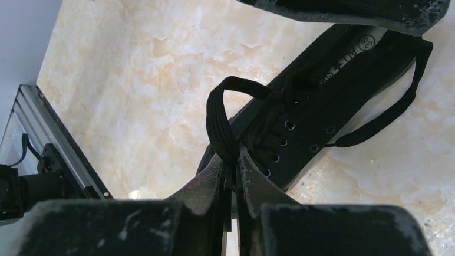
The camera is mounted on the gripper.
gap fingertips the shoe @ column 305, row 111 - 0.072 metres.
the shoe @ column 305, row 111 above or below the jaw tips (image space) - Above.
